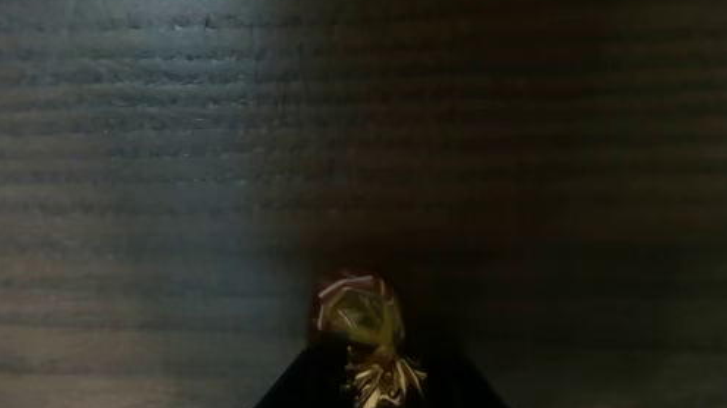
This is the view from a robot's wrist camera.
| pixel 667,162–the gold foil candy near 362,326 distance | 58 mm |
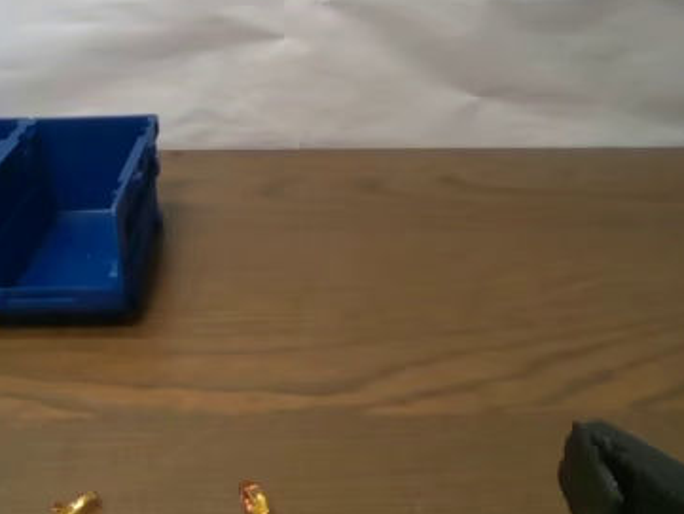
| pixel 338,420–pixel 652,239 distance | 308 mm |
